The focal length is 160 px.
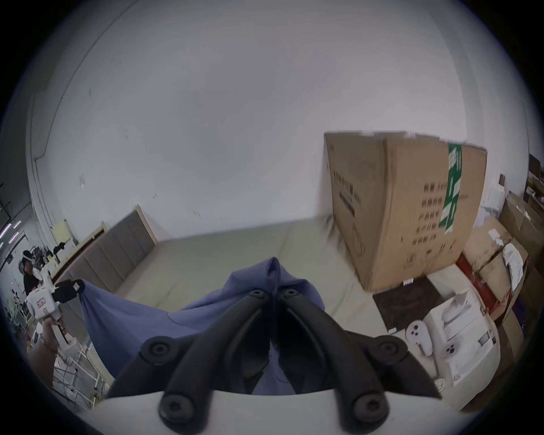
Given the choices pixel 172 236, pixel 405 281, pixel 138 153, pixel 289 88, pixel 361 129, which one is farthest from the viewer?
pixel 172 236

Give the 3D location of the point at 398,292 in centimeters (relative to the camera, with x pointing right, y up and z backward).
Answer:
(45.7, -26.9, -41.8)

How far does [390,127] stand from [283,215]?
906mm

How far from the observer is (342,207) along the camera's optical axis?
730 mm

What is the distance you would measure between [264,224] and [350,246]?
58.7cm

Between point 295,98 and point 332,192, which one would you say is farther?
point 332,192

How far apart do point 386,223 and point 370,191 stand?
104 mm

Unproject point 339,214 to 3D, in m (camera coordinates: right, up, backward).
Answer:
(0.365, 0.018, -0.818)

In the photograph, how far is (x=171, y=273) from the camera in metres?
0.802

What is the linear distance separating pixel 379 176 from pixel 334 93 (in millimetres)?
675

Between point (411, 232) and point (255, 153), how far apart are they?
2.718 ft

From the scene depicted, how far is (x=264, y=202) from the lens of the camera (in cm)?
101.3

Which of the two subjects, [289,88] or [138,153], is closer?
[289,88]

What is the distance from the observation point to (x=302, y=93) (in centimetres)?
68.3

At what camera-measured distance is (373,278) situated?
1.448 feet

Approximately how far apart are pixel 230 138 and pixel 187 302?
88.0cm

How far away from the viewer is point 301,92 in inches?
26.80

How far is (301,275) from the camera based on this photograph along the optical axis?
63.1cm

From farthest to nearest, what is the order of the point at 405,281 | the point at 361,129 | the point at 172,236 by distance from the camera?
1. the point at 172,236
2. the point at 361,129
3. the point at 405,281

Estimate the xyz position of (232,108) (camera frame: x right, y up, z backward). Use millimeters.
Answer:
(-217, 611, -745)

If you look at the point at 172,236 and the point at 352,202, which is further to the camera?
the point at 172,236

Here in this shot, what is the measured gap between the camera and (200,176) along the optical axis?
952 mm

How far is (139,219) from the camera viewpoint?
108.6cm
